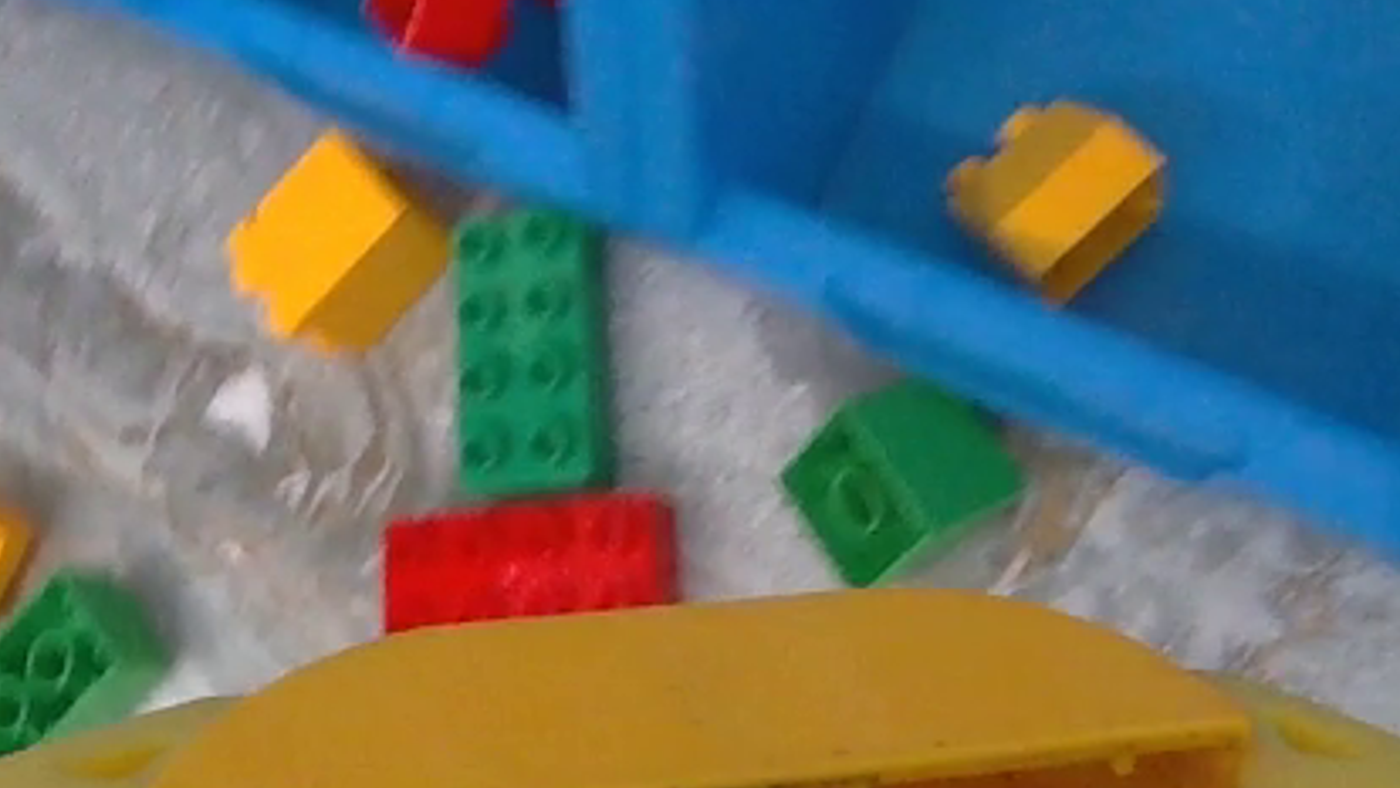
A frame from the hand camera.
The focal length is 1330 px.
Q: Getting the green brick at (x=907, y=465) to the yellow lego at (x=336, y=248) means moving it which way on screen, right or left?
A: Left
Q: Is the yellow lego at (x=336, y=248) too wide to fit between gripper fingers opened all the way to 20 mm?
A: Yes
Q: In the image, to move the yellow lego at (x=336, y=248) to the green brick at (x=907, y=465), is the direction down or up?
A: Down
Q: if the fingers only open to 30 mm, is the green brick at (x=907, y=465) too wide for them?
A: Yes
